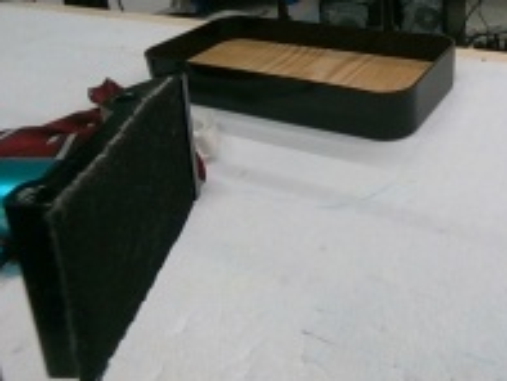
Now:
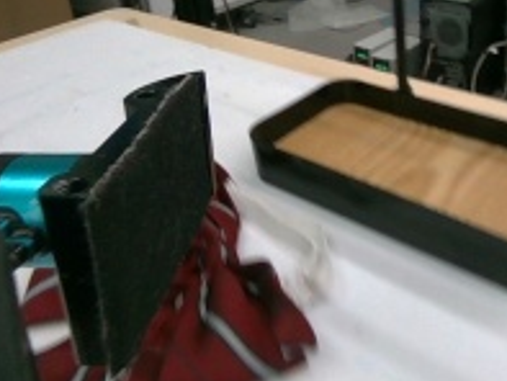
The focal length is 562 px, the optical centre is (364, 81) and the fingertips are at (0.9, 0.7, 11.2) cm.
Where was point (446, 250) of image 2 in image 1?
[321, 122]
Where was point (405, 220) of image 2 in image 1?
[288, 108]
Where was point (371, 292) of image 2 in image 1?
[256, 151]
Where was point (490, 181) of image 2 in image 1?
[356, 72]
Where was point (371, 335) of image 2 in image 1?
[254, 175]
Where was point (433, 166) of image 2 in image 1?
[310, 68]
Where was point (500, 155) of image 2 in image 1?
[367, 58]
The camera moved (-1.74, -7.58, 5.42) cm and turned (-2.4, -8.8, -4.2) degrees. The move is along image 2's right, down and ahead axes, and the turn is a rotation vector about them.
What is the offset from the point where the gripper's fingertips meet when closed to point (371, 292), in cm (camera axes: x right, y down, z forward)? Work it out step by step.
Same point in image 1: (256, 151)
Lens distortion: small
With the camera's turn undone = (256, 151) rotated by (2.4, 8.8, 4.2) degrees = (340, 121)
Disparity in y = 121 - 292 = -171 px
Pixels from centre = 121 - 81 = 40 px
Depth = (focal length · move down - pixels from centre · move ahead) / disparity = (562 · (-7.58) - 40 · 5.42) / (-171) = (-4259.96 - 216.8) / (-171) = -4476.76 / (-171) = 26.2 cm
Right of the camera = (x - centre x) · depth / focal length = (371 - 364) · 26.2 / 562 = 0.3 cm
Down from the camera = (y - centre y) · depth / focal length = (292 - 81) · 26.2 / 562 = 9.8 cm
From the fingertips = (right, down, depth) - fingertips = (0.3, 9.8, 26.2) - (0.9, 0.7, 11.2) = (-0.6, 9.1, 15.0) cm
Between the fingers? no
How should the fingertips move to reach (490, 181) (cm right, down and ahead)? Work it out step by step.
Same point in image 1: (356, 72)
Lens distortion: small
With the camera's turn undone = (356, 72) rotated by (2.4, 8.8, 4.2) degrees = (444, 51)
Disparity in y = 51 - 181 = -130 px
Pixels from centre = 51 - 81 = -30 px
Depth = (focal length · move down - pixels from centre · move ahead) / disparity = (562 · (-7.58) - (-30) · 5.42) / (-130) = (-4259.96 - (-162.6)) / (-130) = -4097.36 / (-130) = 31.5 cm
Right of the camera = (x - centre x) · depth / focal length = (490 - 364) · 31.5 / 562 = 7.1 cm
Down from the camera = (y - centre y) · depth / focal length = (181 - 81) · 31.5 / 562 = 5.6 cm
From the fingertips = (right, down, depth) - fingertips = (7.1, 5.6, 31.5) - (0.9, 0.7, 11.2) = (6.2, 4.9, 20.3) cm
Between the fingers? no
